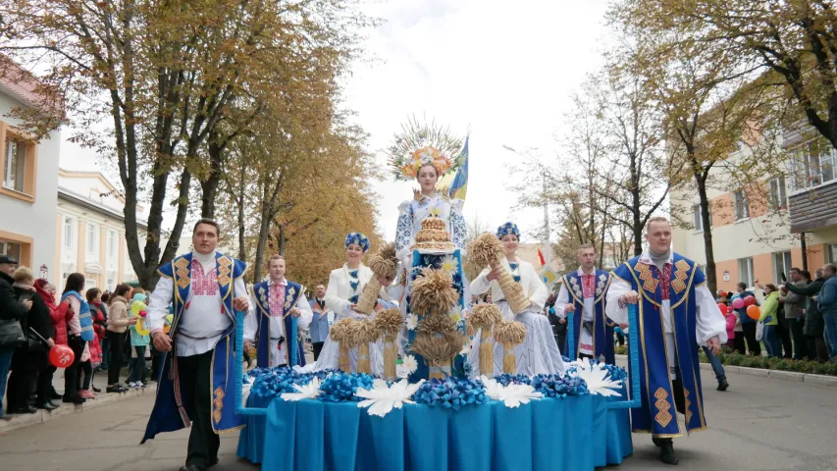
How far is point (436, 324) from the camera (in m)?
6.234
